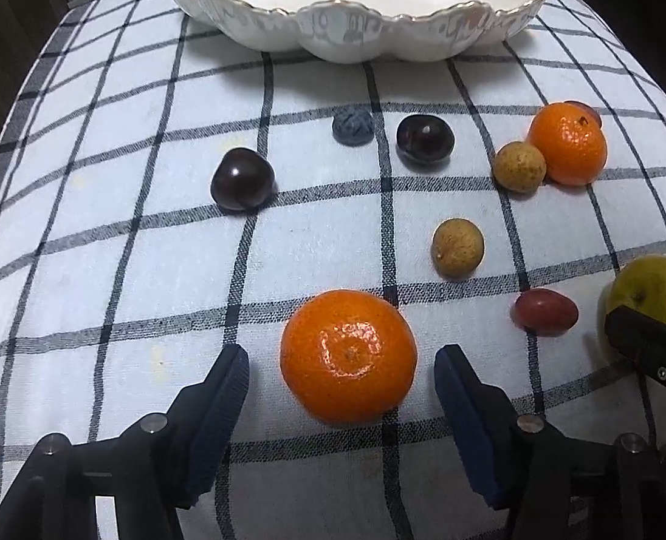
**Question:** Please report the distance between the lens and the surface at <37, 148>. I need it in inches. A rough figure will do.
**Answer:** Estimated at 7 in.

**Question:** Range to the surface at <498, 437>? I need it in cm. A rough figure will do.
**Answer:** Around 7 cm.

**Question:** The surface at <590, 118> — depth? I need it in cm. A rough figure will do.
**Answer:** 15 cm, roughly.

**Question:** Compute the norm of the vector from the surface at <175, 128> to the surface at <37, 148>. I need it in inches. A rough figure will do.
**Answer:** About 4 in, straight-line.

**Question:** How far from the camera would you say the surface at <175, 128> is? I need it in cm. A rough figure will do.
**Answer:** Maybe 19 cm.

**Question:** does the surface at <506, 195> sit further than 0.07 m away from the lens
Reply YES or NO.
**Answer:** YES

